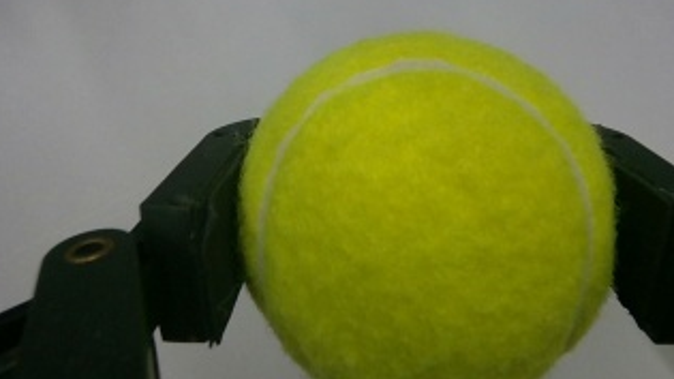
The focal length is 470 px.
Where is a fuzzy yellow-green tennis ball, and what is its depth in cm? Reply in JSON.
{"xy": [426, 210], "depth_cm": 5.9}
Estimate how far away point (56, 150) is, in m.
0.19
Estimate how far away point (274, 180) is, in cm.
6.7
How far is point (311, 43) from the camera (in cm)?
21.5
